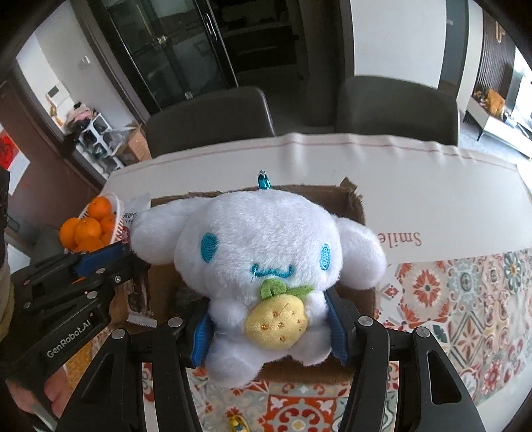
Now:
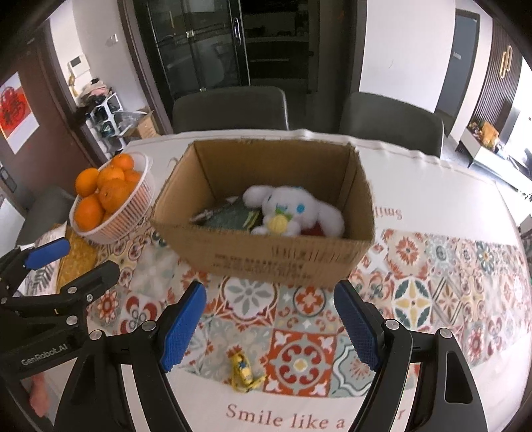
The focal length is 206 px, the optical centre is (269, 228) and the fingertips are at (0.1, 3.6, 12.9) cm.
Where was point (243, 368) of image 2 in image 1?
[240, 430]
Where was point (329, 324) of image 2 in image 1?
[328, 388]
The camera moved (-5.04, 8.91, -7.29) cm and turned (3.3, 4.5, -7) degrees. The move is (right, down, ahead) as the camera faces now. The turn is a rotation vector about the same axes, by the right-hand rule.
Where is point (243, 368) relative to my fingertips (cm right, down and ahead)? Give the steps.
In image 1: (240, 430)
Lens distortion: too large to triangulate
Depth ~ 22.3 cm
Right of the camera ~ -3.4 cm
Down from the camera ~ 18.3 cm
From the fingertips = (right, down, depth) - fingertips = (-3.4, 18.3, 22.3) - (0.1, 3.6, 12.9) = (-3.5, 14.7, 9.4) cm
Between the fingers? no
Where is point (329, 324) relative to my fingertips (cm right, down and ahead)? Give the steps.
In image 1: (328, 388)
Lens distortion: too large to triangulate
Depth ~ 26.5 cm
Right of the camera ~ 8.7 cm
Down from the camera ~ 13.9 cm
From the fingertips = (right, down, depth) - fingertips = (8.7, 13.9, 26.5) - (0.1, 3.6, 12.9) = (8.6, 10.3, 13.6) cm
Between the fingers? no
